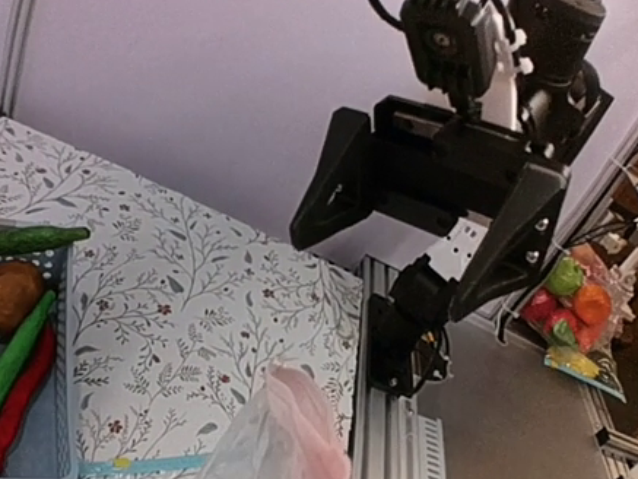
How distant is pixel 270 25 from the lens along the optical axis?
2.317ft

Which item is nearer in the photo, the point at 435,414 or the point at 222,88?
the point at 435,414

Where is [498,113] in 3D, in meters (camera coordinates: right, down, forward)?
(0.099, -0.070, 0.257)

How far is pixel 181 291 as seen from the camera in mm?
611

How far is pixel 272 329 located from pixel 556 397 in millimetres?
552

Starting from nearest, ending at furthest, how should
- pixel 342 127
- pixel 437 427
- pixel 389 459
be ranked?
pixel 342 127 → pixel 389 459 → pixel 437 427

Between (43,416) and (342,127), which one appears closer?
(342,127)

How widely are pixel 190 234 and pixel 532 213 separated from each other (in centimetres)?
58.6

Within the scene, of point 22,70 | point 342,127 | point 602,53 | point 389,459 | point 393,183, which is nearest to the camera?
point 342,127

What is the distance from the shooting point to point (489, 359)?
0.806m

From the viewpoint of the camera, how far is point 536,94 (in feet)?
0.930

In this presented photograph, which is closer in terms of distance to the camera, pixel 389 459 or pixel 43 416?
pixel 43 416

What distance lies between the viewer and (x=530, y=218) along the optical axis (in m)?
0.204

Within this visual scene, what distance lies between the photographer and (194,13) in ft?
2.320

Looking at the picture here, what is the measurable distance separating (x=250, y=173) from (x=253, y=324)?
29.7 cm

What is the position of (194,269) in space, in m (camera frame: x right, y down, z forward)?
(-0.168, 0.040, 0.660)

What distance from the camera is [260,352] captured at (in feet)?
1.927

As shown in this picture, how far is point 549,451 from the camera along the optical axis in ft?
2.200

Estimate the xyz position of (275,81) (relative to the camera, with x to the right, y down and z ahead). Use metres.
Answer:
(-0.066, -0.246, 0.746)

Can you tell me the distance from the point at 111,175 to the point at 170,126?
129 millimetres

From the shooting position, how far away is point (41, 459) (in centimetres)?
35.2

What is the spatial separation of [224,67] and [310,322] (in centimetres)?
41.2

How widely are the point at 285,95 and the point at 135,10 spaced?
286mm
